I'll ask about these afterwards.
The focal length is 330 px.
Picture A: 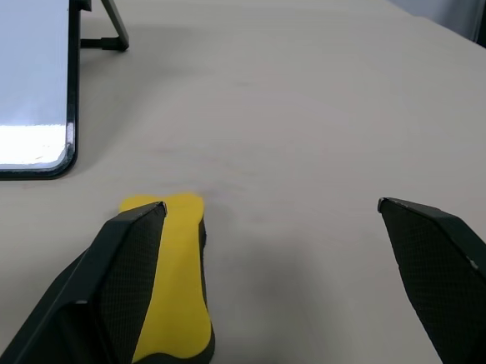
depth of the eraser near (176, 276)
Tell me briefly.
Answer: Close to 12.1 cm.
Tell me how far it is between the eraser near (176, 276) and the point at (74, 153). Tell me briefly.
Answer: Best guess: 9.4 cm.
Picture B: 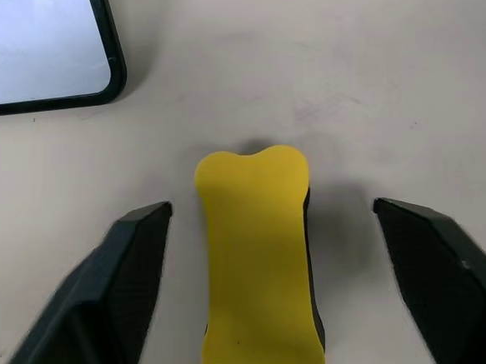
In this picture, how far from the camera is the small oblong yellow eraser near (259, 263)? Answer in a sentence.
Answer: The camera is 9.3 cm from the small oblong yellow eraser near (259, 263).
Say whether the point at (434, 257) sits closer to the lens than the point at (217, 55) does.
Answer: yes
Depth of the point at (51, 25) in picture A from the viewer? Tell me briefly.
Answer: 18.0 cm.
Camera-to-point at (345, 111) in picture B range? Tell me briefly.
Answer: 11.9 cm.
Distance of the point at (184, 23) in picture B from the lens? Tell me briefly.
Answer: 12.2 cm or so.
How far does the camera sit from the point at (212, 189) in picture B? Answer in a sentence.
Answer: I'd estimate 10.0 cm.
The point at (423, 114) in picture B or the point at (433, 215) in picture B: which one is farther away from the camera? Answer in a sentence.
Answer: The point at (423, 114) in picture B is further.
